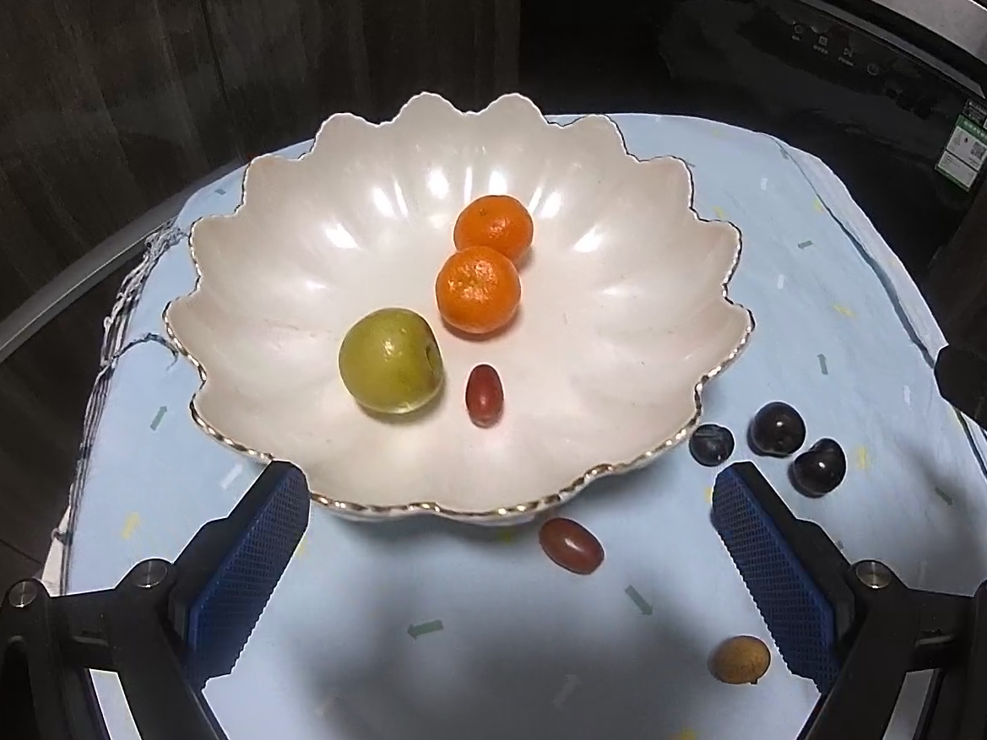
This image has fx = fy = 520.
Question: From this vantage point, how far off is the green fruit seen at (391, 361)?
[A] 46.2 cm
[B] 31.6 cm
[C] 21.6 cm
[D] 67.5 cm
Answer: C

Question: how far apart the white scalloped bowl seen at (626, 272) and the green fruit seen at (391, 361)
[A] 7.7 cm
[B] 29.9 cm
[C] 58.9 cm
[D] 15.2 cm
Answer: D

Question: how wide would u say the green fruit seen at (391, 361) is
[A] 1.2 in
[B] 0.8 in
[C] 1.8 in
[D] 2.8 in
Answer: C

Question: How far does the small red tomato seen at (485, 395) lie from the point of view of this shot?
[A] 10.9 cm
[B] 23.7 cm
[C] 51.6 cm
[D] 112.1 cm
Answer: B

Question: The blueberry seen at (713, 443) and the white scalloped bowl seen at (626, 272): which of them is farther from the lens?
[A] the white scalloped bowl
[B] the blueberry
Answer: A

